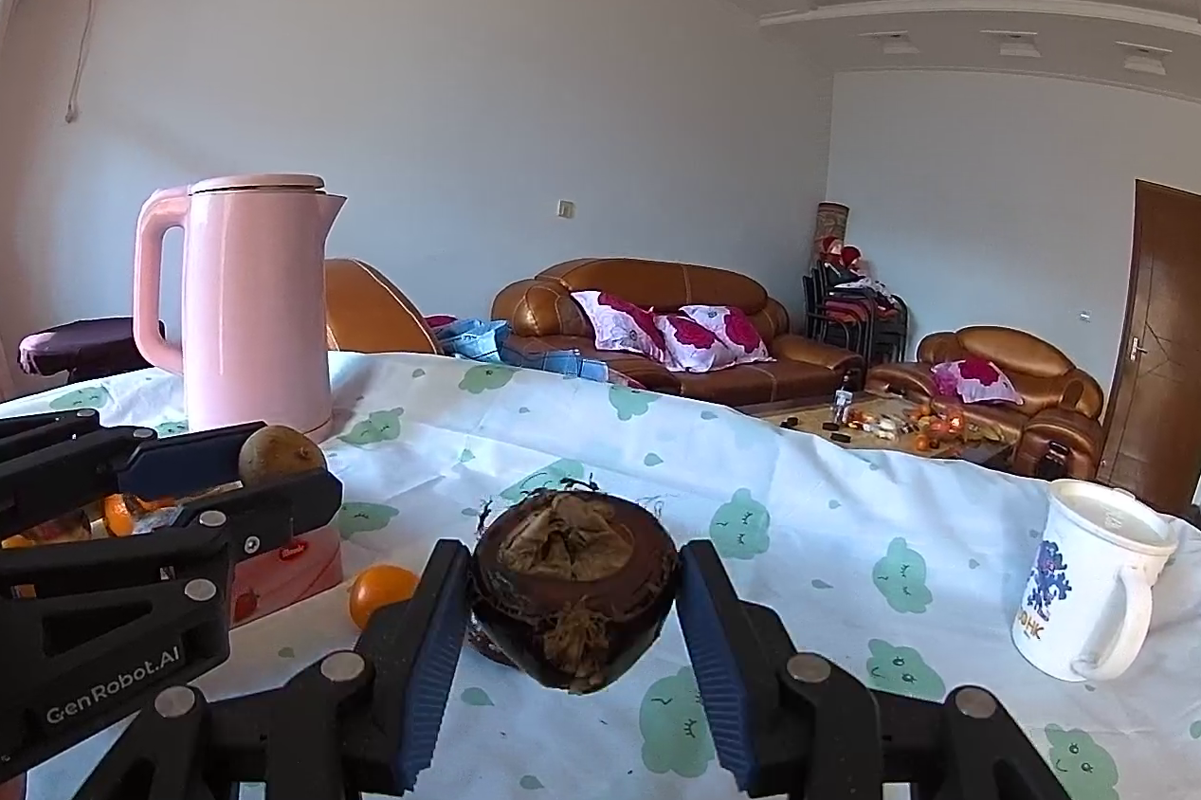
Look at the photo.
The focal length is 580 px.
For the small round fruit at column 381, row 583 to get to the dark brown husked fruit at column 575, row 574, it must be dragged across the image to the right.
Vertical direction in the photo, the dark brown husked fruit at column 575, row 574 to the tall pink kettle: up.
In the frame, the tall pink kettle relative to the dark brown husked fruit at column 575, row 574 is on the left.
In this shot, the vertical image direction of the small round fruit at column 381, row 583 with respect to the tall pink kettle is down.
